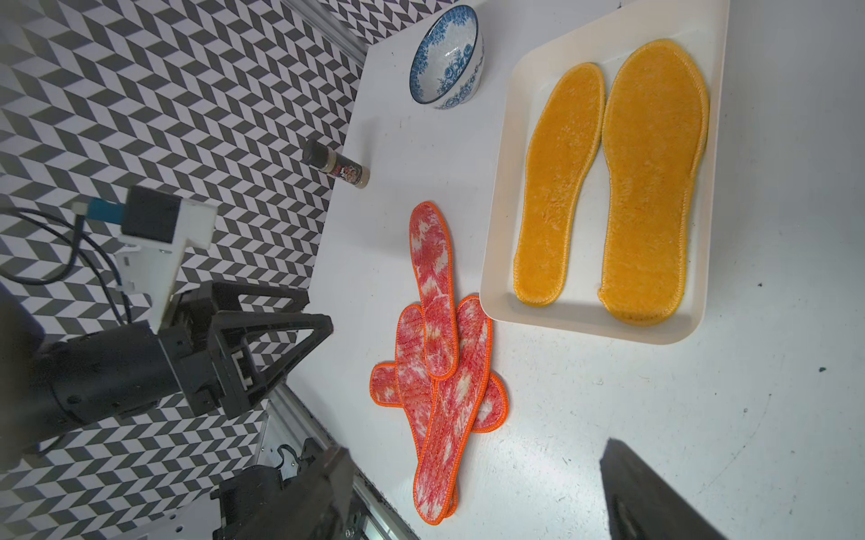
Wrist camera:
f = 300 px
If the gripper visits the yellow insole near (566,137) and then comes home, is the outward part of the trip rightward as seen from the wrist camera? Yes.
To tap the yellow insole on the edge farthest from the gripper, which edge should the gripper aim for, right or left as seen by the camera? Right.
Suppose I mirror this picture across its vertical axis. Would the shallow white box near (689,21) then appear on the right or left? Left.
